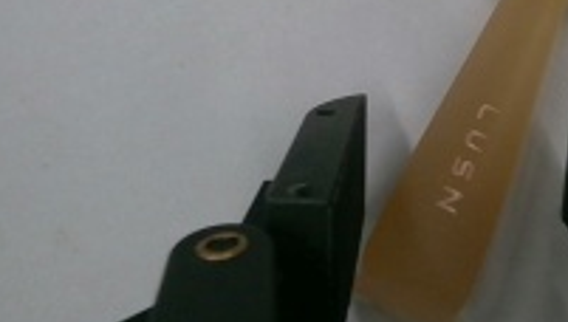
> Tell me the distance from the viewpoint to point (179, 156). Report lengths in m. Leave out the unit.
0.120
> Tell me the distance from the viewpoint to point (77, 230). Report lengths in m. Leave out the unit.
0.120
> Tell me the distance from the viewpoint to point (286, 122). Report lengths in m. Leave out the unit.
0.117
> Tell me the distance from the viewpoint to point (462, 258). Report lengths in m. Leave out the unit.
0.090
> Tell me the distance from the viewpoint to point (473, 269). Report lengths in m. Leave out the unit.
0.090
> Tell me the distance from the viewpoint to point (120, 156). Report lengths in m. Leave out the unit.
0.122
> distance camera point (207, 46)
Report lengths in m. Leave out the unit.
0.126
